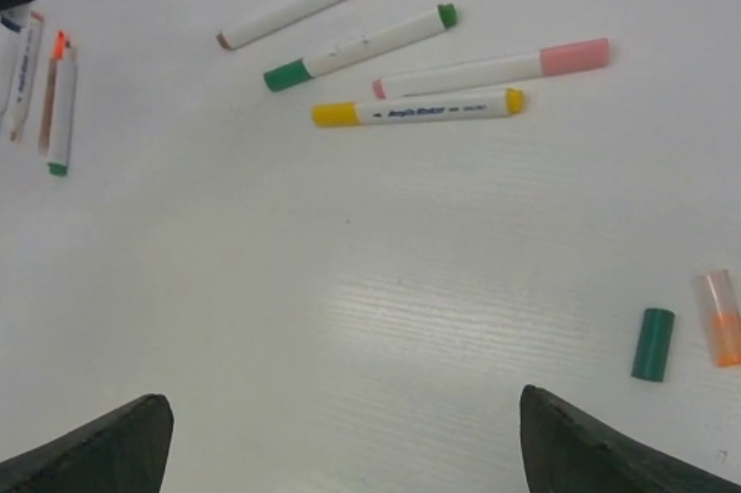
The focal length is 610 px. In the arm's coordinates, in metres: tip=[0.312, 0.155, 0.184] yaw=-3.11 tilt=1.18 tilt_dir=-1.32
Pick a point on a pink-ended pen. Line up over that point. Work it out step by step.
Pink-ended pen: pixel (591, 54)
Where the gripper would land: (513, 437)
Error right in the image ≈ 0.055 m
Error up in the image ≈ 0.172 m
Image right, in the arm's axes = (cos(yaw), sin(yaw)) = (cos(-3.11), sin(-3.11)) = (-1.000, -0.032)
Image up, in the arm's axes = (-sin(yaw), cos(yaw)) = (0.032, -1.000)
Move = error right × image right + error up × image up = 0.055 × (-1.000, -0.032) + 0.172 × (0.032, -1.000) = (-0.049, -0.174) m
New position = tip + move = (0.312, 0.155) + (-0.049, -0.174) = (0.263, -0.019) m
Length of the move = √((-0.049)² + (-0.174)²) = 0.181 m
Lined up before moving (within 0.02 m)? 0.181 ≥ 0.02, so no
